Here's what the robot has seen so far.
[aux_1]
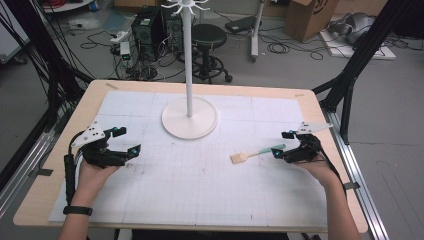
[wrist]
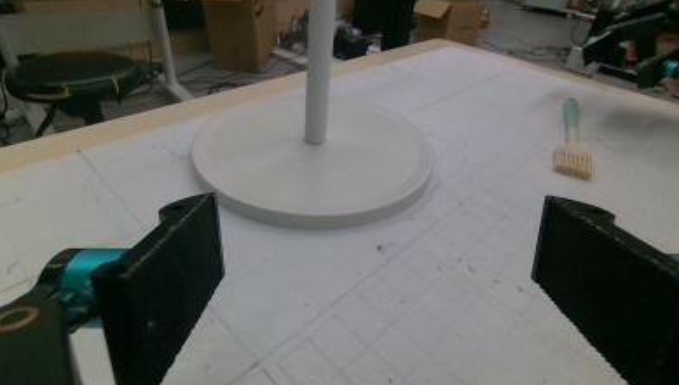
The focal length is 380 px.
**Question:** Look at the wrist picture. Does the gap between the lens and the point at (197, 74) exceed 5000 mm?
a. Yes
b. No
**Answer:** b. No

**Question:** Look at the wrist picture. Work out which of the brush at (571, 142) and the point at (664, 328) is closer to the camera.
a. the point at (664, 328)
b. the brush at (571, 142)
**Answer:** a. the point at (664, 328)

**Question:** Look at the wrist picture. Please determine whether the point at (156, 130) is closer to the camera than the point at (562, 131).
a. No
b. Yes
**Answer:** b. Yes

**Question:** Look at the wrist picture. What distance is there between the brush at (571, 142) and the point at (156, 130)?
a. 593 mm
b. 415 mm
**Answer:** b. 415 mm

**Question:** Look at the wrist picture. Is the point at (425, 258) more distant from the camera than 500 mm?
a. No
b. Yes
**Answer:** a. No

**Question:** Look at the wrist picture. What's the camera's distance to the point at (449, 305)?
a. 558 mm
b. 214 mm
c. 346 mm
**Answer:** b. 214 mm

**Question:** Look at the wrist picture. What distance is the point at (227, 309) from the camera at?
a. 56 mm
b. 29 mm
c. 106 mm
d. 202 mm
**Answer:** d. 202 mm

